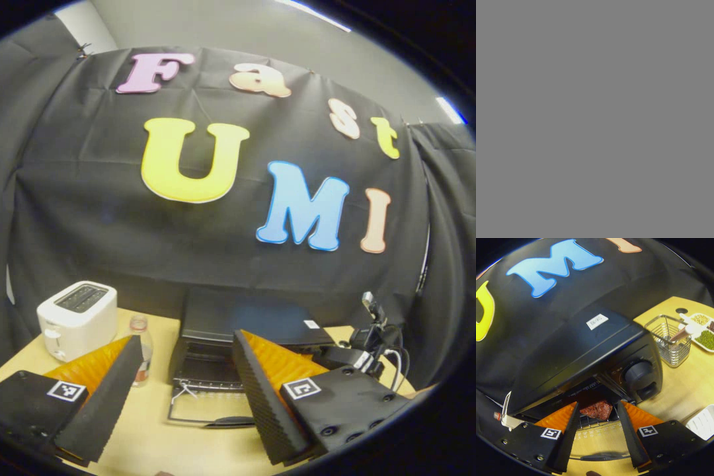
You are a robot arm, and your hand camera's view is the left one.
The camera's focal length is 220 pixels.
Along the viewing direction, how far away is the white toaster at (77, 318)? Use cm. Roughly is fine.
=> 30 cm.
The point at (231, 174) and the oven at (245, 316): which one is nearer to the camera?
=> The oven at (245, 316).
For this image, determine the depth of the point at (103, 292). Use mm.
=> 455 mm.
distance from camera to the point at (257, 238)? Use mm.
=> 722 mm.
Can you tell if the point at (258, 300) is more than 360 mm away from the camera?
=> Yes.
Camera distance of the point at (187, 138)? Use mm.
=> 630 mm.
